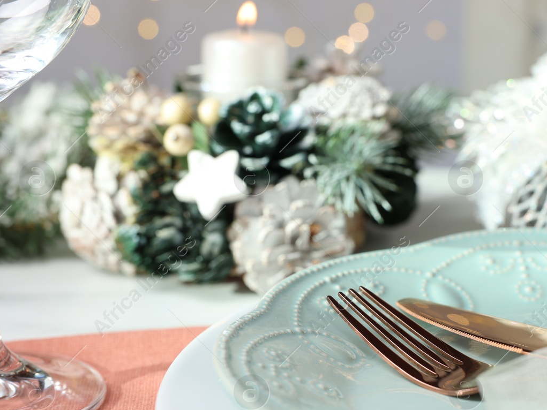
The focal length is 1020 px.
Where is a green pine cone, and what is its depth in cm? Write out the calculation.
Location: (173, 229)
Endpoints: (136, 165), (211, 281)
Apparent size = √((211 - 136)² + (281 - 165)²) = 138 px
Real size ≈ 6.4 cm
Distance = focal length · real size / apparent size = 1020 · 6.4 / 138 = 47.3 cm
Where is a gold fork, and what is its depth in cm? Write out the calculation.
Location: (410, 346)
Endpoints: (327, 296), (477, 390)
Apparent size = √((477 - 327)² + (390 - 296)²) = 177 px
Real size ≈ 5.9 cm
Distance = focal length · real size / apparent size = 1020 · 5.9 / 177 = 34.0 cm
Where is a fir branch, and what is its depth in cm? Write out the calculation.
Location: (358, 167)
Endpoints: (315, 145), (397, 188)
Apparent size = √((397 - 315)² + (188 - 145)²) = 93 px
Real size ≈ 4.4 cm
Distance = focal length · real size / apparent size = 1020 · 4.4 / 93 = 48.3 cm
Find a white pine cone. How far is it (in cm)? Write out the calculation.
Location: (285, 233)
Endpoints: (233, 254), (340, 212)
Apparent size = √((340 - 233)² + (254 - 212)²) = 115 px
Real size ≈ 5.2 cm
Distance = focal length · real size / apparent size = 1020 · 5.2 / 115 = 46.1 cm
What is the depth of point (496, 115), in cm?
51.4
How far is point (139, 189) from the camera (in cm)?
47.0
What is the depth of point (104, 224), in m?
0.475
